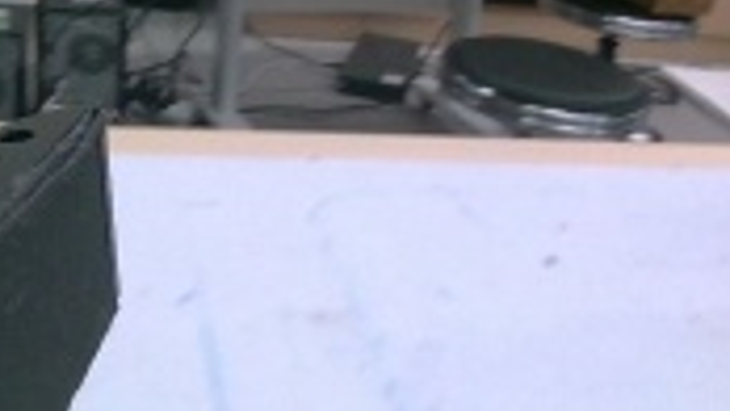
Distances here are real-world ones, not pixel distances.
The segment joining the spot at pixel <711, 220> and the spot at pixel <111, 44> has a length of 140 cm.
As the crow flies, the spot at pixel <18, 106> to the spot at pixel <547, 316> is 129 cm.
Comparing how far the spot at pixel <136, 18> and the spot at pixel <711, 220> are from the camera, the nearer is the spot at pixel <711, 220>.
Between the spot at pixel <111, 44> and the spot at pixel <497, 392>, the nearer to the camera turns out to be the spot at pixel <497, 392>.
The distance from the camera to the spot at pixel <18, 106> exceeds that to the spot at pixel <547, 316> by 110 cm.
Judging by eye, the spot at pixel <266, 207> is 39 cm from the camera.
